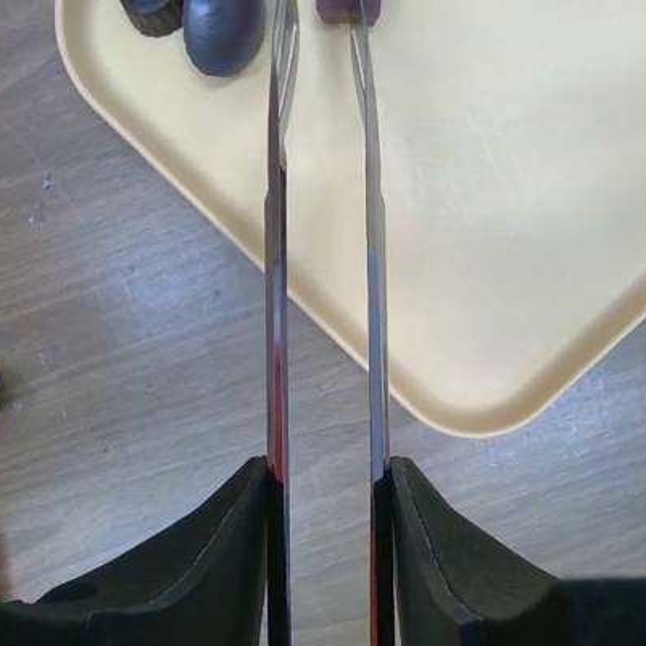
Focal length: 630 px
How far left or right should I steer the arm to line up with the yellow tray at [582, 145], in m? A rough figure will do. Right by 0.09 metres.
How far ahead of your fingertips is the yellow tray at [582, 145], counting only the way the gripper faces, in m? A rough figure will do. 0.13 metres.
